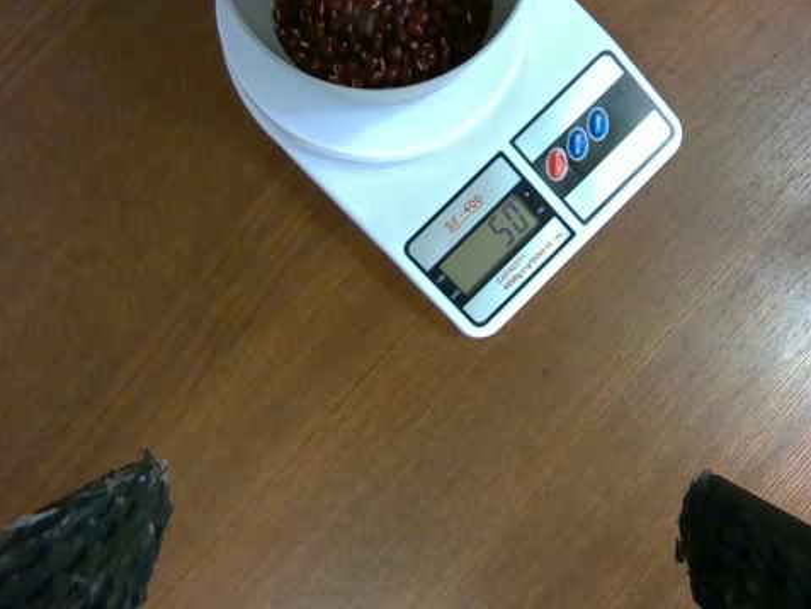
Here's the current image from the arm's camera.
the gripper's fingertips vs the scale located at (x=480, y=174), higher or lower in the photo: lower
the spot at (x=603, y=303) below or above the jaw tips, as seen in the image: above
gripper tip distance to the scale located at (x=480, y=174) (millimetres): 200
